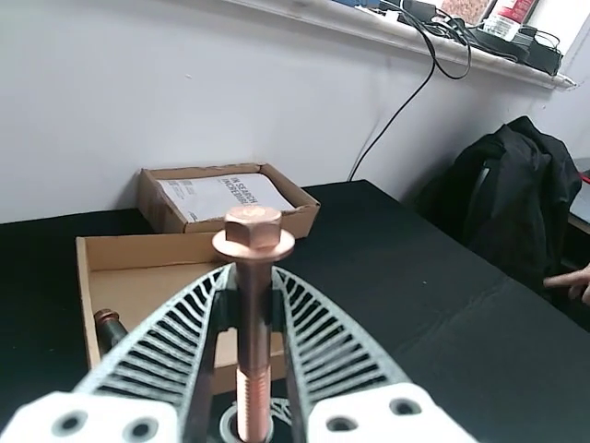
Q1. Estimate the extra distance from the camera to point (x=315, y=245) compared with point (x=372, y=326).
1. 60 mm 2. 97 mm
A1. 2

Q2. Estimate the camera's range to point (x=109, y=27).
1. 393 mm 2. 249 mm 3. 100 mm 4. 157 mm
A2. 1

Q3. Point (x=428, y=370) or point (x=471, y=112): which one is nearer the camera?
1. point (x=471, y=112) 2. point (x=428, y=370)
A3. 2

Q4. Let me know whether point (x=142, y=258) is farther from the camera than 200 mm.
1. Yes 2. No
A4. 1

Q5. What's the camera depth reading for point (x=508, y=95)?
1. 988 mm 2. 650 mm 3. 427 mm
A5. 1

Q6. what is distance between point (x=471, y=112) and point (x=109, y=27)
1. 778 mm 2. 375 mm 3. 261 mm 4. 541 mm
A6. 1

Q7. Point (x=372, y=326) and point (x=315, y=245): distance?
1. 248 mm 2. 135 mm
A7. 2

